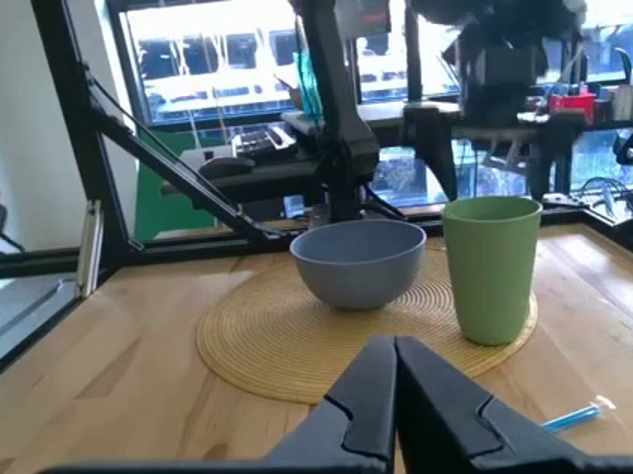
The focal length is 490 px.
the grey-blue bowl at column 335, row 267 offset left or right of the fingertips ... Left: 3 cm.
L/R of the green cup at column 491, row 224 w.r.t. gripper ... Right.
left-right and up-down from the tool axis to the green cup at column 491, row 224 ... Right: 10 cm / down: 4 cm.
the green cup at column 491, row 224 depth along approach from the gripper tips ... 28 cm.
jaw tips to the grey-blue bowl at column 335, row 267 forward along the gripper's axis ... 34 cm.
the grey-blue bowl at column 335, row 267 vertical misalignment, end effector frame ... Down: 10 cm.
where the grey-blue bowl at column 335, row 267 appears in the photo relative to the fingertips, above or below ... Above.
